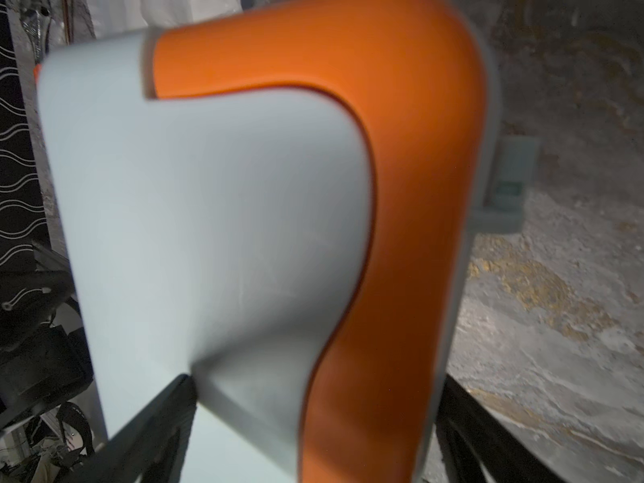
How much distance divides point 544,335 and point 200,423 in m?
0.207

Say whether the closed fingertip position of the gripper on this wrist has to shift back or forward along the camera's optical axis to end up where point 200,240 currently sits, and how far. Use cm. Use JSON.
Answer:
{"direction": "back", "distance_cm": 2.4}

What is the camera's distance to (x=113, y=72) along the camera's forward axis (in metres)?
0.069

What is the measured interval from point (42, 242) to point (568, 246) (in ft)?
2.465

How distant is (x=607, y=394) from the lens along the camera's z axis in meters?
0.175

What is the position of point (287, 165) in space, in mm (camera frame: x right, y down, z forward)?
(-7, -15, 57)

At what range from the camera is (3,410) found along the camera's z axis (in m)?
0.278

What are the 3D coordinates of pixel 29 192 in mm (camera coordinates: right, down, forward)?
(-532, -84, 477)

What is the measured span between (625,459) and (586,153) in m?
0.183

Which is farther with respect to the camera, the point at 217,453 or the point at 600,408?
the point at 600,408

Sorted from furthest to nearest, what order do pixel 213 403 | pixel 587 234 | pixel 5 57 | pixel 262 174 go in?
pixel 5 57 → pixel 587 234 → pixel 213 403 → pixel 262 174

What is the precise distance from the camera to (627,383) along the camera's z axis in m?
0.170

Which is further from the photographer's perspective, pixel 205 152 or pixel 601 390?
pixel 601 390

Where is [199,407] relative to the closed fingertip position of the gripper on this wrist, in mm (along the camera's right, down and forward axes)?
(-43, 7, 2)

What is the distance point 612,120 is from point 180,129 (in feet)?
0.676

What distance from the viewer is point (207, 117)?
2.39 inches

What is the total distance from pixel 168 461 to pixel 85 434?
0.758 m

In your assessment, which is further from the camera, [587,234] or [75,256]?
[587,234]

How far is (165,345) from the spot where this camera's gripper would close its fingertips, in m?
0.057

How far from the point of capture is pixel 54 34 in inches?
12.66

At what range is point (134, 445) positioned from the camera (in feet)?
0.214

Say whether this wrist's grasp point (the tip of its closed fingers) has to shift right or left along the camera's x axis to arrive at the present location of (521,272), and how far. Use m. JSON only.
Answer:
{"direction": "right", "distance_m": 0.130}

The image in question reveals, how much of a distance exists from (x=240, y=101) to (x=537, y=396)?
0.819 ft

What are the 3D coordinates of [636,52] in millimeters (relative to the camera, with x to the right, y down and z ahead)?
(155, -87, 135)

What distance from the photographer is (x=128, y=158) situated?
74 mm

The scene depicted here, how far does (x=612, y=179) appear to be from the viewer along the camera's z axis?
0.491 ft

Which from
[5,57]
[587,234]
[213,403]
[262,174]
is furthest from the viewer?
[5,57]
